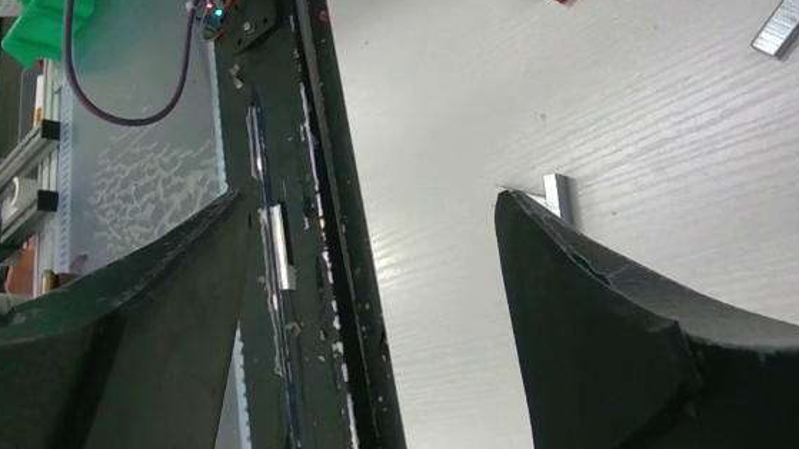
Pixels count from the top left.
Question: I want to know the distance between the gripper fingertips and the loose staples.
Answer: 24.0 cm in a straight line.

